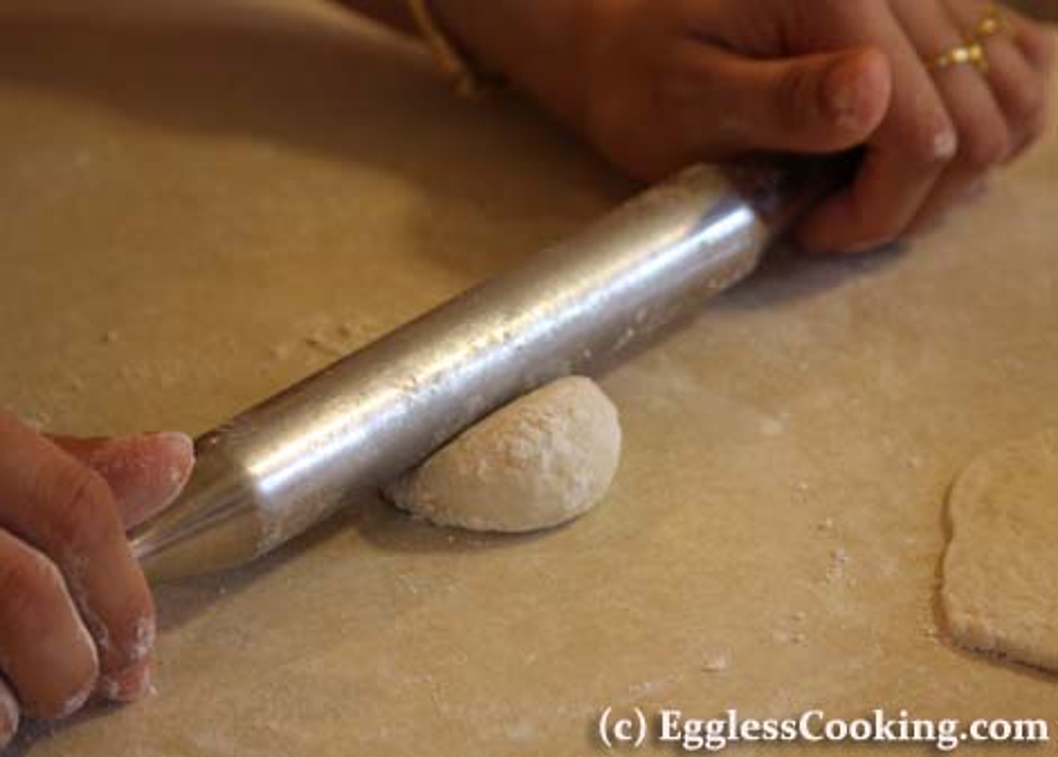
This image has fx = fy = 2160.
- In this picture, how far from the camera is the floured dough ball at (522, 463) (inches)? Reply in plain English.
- The estimated depth of the floured dough ball at (522, 463) from the camera is 23.8 inches.
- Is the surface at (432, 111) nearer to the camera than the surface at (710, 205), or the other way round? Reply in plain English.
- From the camera's viewpoint, the closer of the surface at (710, 205) and the surface at (432, 111) is the surface at (710, 205).
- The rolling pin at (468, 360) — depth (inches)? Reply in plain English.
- From the viewpoint of this photo, the rolling pin at (468, 360) is 24.3 inches away.
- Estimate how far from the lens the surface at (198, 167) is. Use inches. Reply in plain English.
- The distance from the camera to the surface at (198, 167) is 30.4 inches.
